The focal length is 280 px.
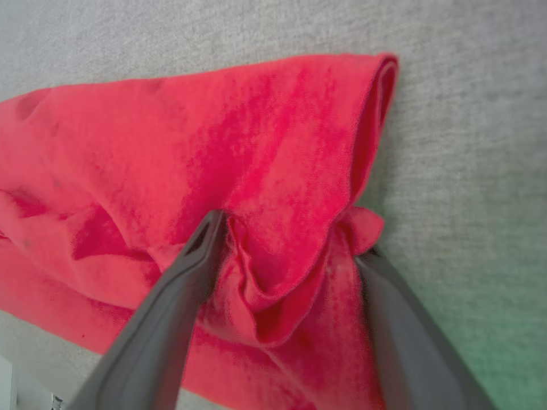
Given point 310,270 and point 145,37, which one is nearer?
point 310,270

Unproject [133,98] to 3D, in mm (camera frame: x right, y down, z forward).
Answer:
(-64, -48, 125)

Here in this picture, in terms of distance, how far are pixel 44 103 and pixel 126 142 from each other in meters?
0.069

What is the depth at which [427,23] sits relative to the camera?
0.077m

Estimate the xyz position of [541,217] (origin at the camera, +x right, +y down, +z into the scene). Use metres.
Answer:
(0.066, 0.003, 0.066)

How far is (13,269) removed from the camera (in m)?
0.177

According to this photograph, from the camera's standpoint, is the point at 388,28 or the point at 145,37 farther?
the point at 145,37

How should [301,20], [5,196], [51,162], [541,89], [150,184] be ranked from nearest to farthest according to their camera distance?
[541,89] → [301,20] → [150,184] → [51,162] → [5,196]

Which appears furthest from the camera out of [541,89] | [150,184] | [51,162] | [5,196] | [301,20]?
[5,196]

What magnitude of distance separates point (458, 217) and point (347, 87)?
0.048m

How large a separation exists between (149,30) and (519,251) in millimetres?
168

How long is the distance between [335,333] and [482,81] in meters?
0.081

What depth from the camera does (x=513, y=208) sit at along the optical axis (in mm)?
68

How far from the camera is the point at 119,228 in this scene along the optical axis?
0.418 feet

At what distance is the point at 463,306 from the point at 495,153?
0.041m

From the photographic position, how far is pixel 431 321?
0.065 metres

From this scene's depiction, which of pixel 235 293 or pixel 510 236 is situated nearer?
pixel 510 236

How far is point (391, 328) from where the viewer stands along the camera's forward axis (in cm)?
6.7

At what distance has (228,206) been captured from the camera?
0.348ft

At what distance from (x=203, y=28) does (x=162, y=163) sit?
0.059 metres

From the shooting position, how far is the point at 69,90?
145mm

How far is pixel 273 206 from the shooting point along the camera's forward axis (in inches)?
3.67

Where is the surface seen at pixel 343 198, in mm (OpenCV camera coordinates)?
(20, -2, 82)
